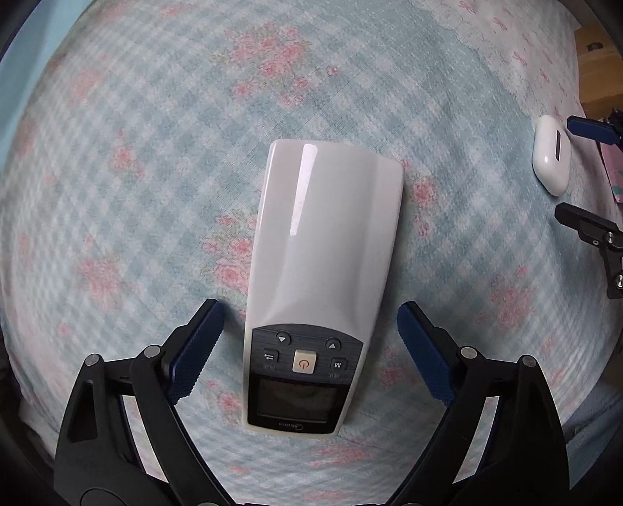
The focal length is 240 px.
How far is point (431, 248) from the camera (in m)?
0.096
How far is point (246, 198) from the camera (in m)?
0.091
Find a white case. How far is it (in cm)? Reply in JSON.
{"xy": [329, 202], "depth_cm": 7.5}
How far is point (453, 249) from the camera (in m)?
0.097
